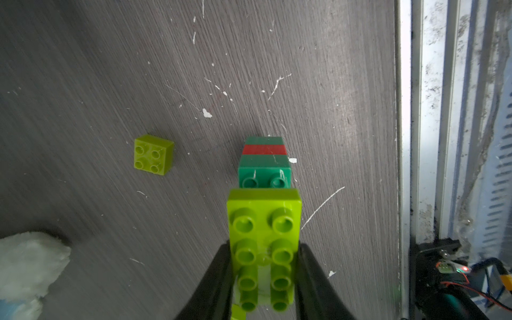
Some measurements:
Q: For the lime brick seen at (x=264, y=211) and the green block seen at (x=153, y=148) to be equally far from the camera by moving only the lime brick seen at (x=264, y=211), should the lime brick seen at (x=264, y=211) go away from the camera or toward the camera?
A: away from the camera
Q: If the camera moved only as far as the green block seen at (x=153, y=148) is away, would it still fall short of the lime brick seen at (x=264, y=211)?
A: no
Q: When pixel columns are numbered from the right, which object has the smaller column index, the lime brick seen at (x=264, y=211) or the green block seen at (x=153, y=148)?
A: the lime brick
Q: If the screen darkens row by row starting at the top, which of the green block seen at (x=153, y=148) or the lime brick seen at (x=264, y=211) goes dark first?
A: the green block
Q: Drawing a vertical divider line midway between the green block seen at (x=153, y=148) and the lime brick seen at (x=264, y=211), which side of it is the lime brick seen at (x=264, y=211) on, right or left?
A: right
